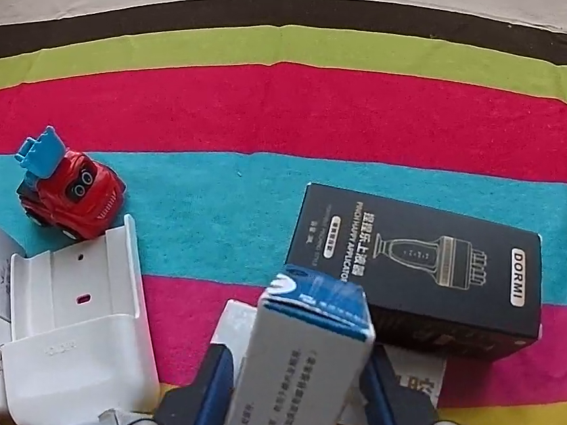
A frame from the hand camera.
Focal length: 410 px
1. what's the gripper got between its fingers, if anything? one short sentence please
it has a white and blue box with small dark print between its fingers.
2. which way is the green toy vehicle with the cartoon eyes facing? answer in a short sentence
the toy vehicle with the eyes is actually red, not green, and it faces toward the lower right.
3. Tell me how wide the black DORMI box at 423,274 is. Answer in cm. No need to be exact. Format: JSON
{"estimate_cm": 5}
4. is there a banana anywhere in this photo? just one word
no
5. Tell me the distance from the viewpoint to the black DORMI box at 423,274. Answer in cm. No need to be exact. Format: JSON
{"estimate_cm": 12}
